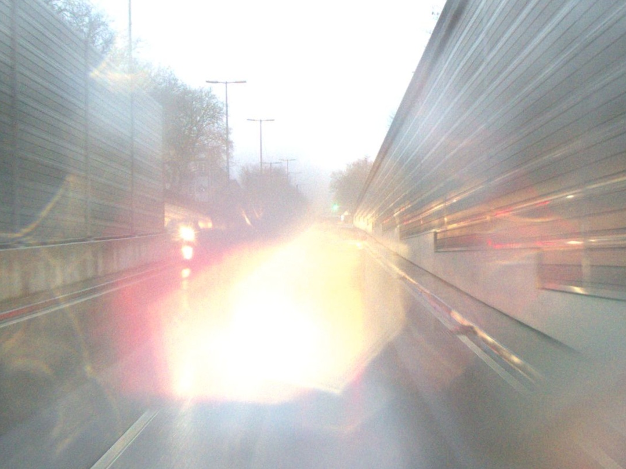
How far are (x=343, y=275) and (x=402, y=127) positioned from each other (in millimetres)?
11859

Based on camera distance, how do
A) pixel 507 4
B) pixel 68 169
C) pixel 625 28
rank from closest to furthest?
pixel 625 28 < pixel 507 4 < pixel 68 169

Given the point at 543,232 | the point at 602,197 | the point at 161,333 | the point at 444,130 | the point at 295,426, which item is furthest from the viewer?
the point at 444,130

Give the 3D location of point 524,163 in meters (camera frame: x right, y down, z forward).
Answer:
(2.99, -0.95, 13.15)

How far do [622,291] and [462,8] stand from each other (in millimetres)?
10997

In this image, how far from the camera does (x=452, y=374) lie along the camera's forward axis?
31.9 ft

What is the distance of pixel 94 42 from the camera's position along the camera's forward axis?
22.1m

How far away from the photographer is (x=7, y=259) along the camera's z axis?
15.9m

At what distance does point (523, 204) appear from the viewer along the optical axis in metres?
13.3

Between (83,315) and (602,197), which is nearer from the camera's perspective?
(602,197)

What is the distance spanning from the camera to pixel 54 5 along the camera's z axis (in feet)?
63.1

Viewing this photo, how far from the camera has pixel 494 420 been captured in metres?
7.39

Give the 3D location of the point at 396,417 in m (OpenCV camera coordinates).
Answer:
(0.67, 1.39, 7.49)

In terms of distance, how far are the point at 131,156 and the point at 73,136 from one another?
225 inches

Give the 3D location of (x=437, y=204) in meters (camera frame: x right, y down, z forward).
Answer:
(3.20, -0.72, 24.04)

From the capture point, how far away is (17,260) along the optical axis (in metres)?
16.5

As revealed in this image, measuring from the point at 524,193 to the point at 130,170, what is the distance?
620 inches

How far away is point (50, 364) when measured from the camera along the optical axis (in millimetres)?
10229

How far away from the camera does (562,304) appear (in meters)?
11.0

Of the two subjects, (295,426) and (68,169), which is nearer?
(295,426)

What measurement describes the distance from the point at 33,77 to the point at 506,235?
31.2 ft

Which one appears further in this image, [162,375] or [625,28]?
[162,375]

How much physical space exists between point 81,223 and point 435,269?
9.07 meters
